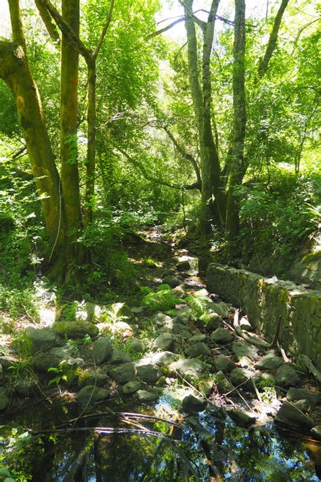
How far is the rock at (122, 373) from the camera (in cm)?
398.4
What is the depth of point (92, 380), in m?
3.83
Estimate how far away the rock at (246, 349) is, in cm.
468.8
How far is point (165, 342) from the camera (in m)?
4.75
